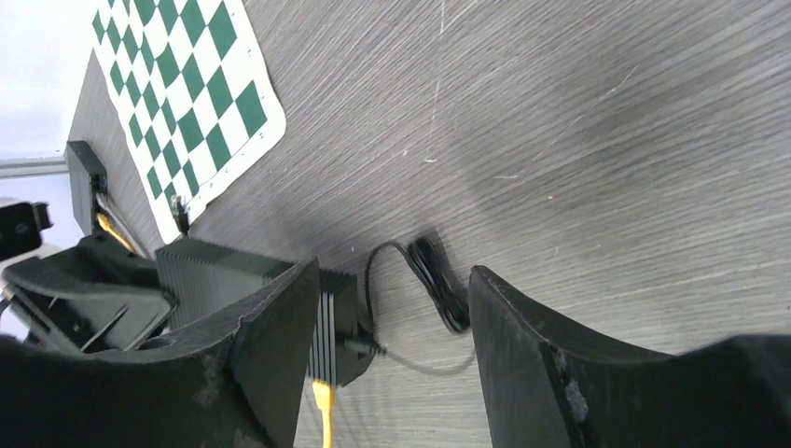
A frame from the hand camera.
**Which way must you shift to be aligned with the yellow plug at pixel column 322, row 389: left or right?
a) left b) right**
a

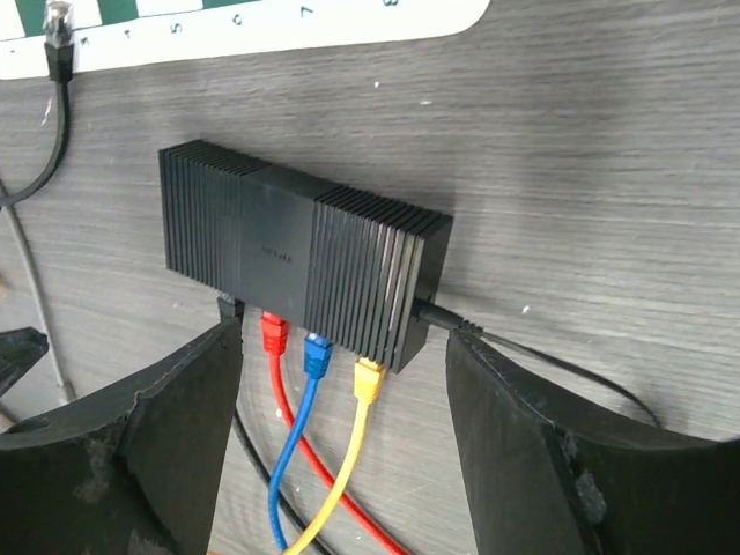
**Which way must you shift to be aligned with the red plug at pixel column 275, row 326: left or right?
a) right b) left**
b

